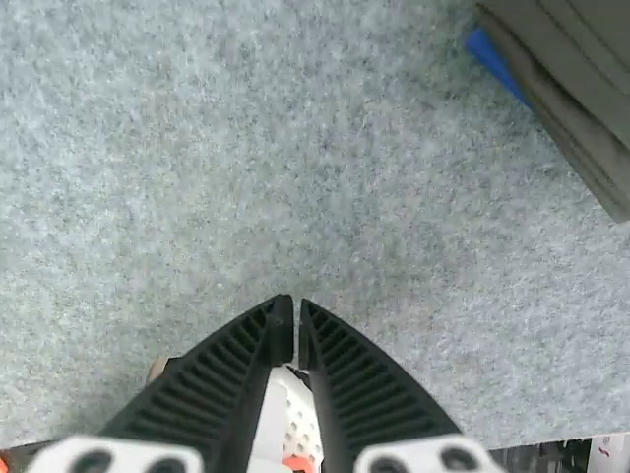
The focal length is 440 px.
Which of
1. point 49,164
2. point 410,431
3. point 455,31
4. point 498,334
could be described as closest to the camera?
point 410,431

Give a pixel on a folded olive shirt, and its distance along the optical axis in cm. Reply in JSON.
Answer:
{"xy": [567, 74], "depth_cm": 15.1}

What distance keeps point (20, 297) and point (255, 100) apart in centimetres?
16.4

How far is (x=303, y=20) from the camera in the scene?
0.17 metres

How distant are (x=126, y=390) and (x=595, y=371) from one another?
262mm

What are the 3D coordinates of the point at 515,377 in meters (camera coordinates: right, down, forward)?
(0.105, 0.077, 0.245)

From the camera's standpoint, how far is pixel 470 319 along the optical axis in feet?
0.76

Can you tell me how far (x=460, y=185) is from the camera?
201 millimetres

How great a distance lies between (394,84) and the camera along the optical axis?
7.25 inches

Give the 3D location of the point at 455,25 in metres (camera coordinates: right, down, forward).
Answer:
(0.051, -0.083, 0.175)

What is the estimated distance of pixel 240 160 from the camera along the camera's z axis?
199mm

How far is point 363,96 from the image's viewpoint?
7.34 inches

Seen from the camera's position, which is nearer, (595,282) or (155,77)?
(155,77)

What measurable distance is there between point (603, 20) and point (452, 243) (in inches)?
4.16

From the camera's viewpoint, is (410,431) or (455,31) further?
(455,31)

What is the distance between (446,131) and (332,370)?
0.13m

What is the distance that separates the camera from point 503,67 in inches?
6.66

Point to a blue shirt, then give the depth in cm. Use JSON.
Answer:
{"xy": [489, 51], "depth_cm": 16.8}

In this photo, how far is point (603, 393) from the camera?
248 mm
